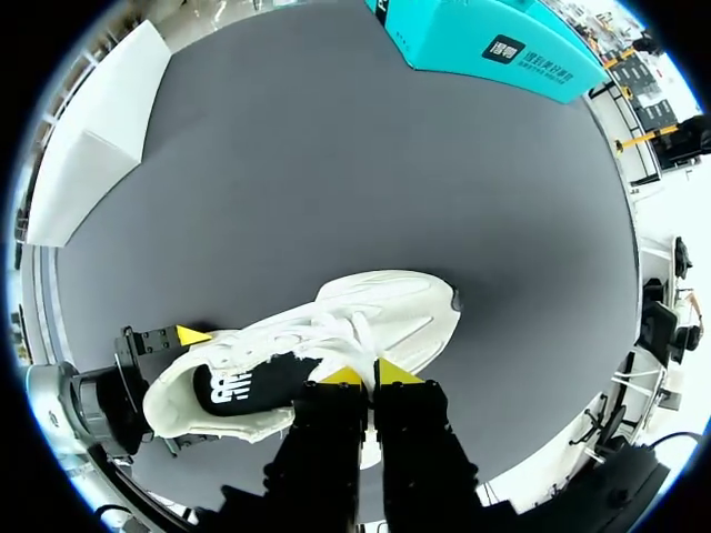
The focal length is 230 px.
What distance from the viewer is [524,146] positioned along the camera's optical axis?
25.2 centimetres

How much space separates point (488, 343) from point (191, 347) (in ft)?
1.051

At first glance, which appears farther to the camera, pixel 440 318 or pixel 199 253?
pixel 199 253

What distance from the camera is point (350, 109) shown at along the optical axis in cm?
21.9

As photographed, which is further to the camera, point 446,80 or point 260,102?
point 446,80

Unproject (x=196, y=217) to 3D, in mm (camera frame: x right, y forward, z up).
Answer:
(-195, 199, 62)

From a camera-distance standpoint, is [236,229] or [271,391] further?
[236,229]

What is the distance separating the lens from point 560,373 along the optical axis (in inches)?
10.62

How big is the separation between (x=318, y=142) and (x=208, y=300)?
205 mm

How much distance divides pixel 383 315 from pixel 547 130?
0.419 meters

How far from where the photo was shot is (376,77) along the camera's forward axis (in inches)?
8.71

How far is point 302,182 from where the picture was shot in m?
0.215

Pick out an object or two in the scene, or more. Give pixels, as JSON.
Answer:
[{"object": "sneaker", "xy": [333, 333]}]

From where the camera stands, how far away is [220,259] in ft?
0.675

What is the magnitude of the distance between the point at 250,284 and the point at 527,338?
1.116 ft

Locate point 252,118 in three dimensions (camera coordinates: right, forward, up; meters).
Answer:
(-0.140, 0.204, 0.183)

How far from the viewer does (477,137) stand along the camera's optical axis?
0.240 m

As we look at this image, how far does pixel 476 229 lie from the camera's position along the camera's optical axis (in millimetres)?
240
